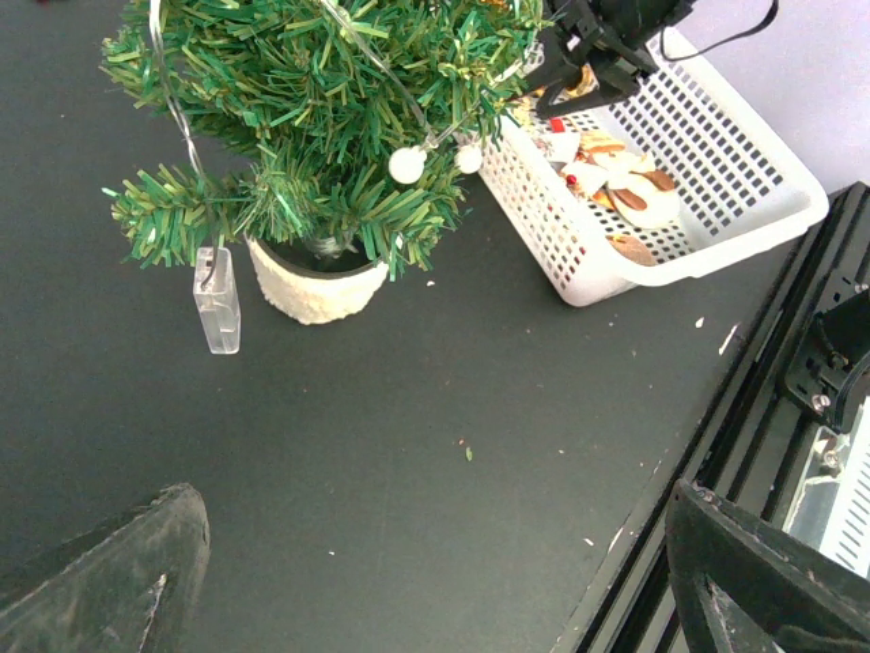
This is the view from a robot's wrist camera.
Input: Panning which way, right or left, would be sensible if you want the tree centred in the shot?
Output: left
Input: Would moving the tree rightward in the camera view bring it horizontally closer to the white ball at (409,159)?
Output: yes
